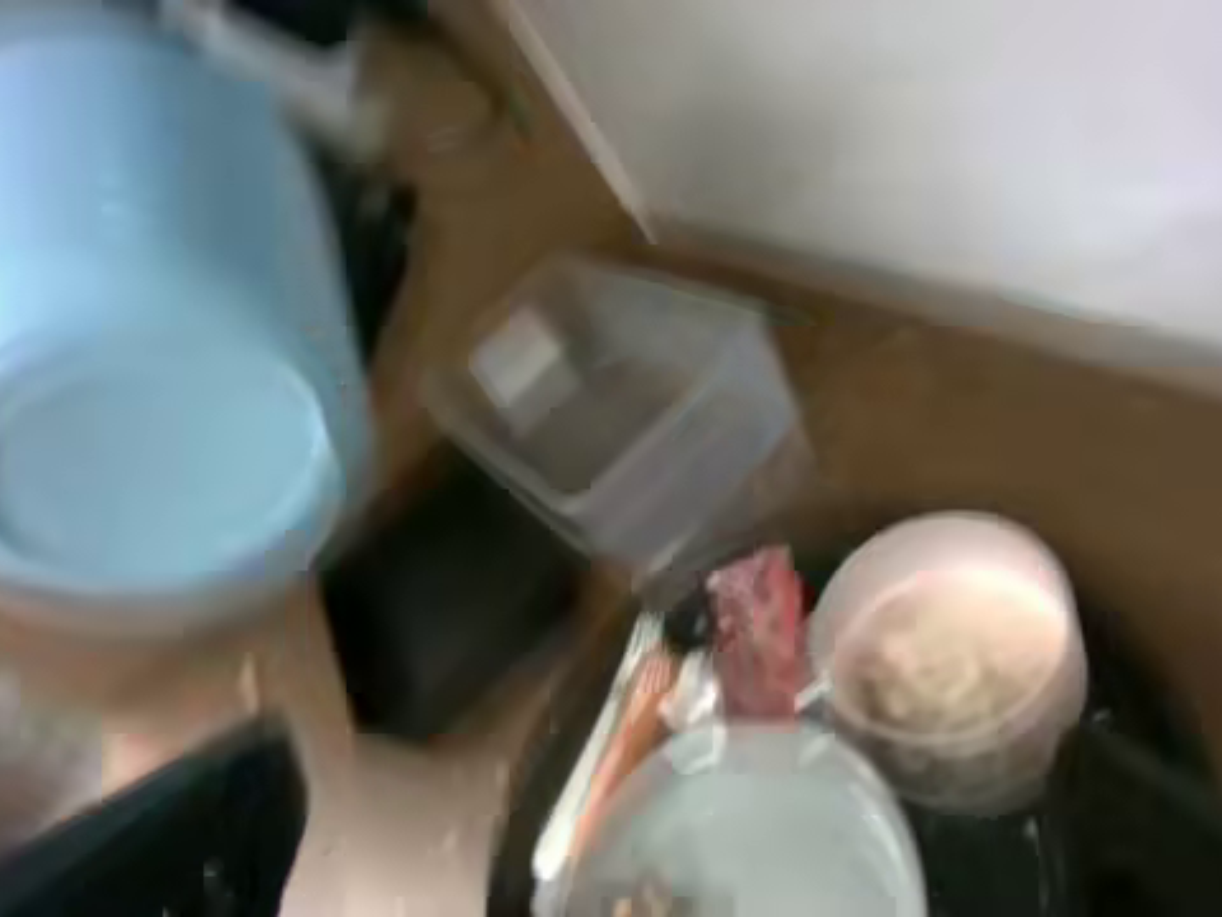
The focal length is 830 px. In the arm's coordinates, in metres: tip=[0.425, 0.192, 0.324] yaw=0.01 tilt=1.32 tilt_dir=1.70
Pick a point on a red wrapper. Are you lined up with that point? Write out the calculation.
Red wrapper: at (759, 661)
Spot straight below the gripper: below the image
Error right in the image ≈ -0.087 m
Error up in the image ≈ 0.240 m
Image right, in the arm's axes = (cos(yaw), sin(yaw)) = (cos(0.01), sin(0.01)) = (1.000, 0.010)
Image up, in the arm's axes = (-sin(yaw), cos(yaw)) = (-0.010, 1.000)
Move = error right × image right + error up × image up = -0.087 × (1.000, 0.010) + 0.240 × (-0.010, 1.000) = (-0.089, 0.239) m
Target = tip + move = (0.425, 0.192) + (-0.089, 0.239) = (0.336, 0.431) m
Distance to move = √((-0.089)² + 0.239²) = 0.255 m
Lined up (within 0.02 m)? 0.255 ≥ 0.02, so no
